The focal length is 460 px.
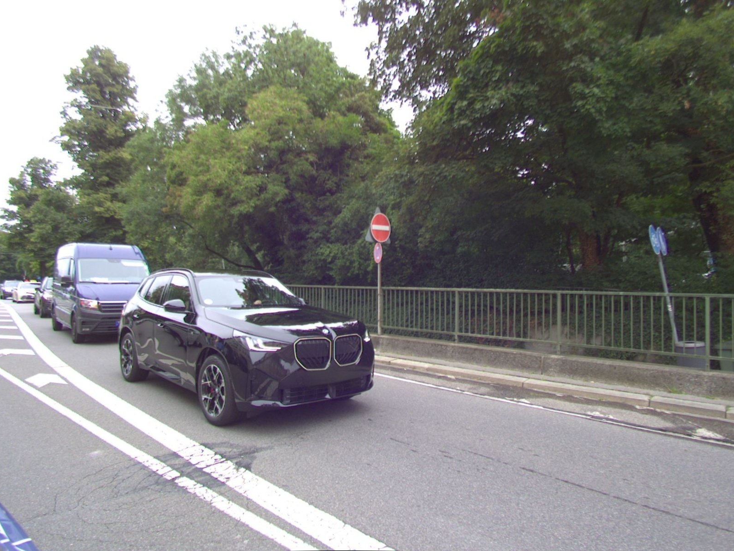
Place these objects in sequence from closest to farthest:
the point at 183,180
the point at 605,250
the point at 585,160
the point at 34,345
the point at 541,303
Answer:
the point at 34,345, the point at 585,160, the point at 541,303, the point at 605,250, the point at 183,180

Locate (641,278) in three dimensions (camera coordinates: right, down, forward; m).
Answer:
(7.05, 0.06, 12.10)

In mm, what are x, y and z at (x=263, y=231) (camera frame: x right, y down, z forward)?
(-5582, -2310, 24408)

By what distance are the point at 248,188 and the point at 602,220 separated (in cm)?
1124

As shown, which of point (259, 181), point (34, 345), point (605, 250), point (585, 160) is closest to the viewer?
point (34, 345)

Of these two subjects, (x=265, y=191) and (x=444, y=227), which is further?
(x=265, y=191)

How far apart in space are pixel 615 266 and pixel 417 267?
20.5 feet

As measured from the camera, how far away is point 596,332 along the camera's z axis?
1275 centimetres

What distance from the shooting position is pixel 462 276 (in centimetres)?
1545

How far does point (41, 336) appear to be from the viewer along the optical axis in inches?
485

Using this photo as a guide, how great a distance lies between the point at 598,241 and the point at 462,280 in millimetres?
4174

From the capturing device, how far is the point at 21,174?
52347 mm

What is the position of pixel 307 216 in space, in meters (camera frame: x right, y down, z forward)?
(-2.55, -2.46, 19.44)

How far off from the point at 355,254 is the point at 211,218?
5.53m

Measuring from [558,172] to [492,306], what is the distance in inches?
193

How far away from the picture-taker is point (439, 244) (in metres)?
15.7

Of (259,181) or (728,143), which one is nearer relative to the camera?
(728,143)

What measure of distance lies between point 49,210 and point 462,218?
38.0m

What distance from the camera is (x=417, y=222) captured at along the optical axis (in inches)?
474

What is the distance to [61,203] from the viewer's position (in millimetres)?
38854

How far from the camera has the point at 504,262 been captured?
15071 millimetres

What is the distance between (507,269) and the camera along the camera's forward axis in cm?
1445

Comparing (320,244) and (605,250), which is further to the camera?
(320,244)
